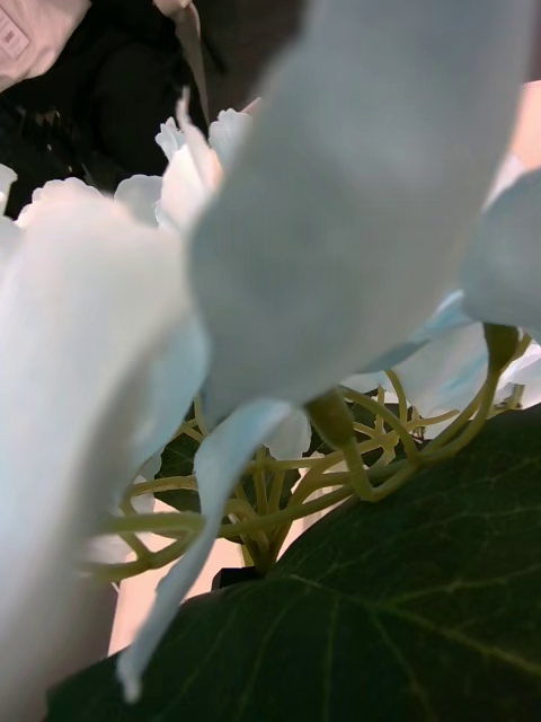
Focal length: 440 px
Please tell me the depth of the spot at [169, 105] as seen from the camera.
Answer: approximately 85.6 centimeters
Which sits closer to the camera, the spot at [248, 2] or the spot at [72, 6], in this frame?
Answer: the spot at [72, 6]
What's the depth to the spot at [185, 49]?
Answer: approximately 90.6 centimeters
How far apart are the spot at [112, 60] and the spot at [72, 6] in real space, point to point?
Answer: approximately 9.5 centimeters
From the camera, how far is the spot at [112, 60]?
Answer: approximately 83.0 centimeters
What's the depth to the spot at [151, 104]?
Answer: approximately 84.4 centimeters
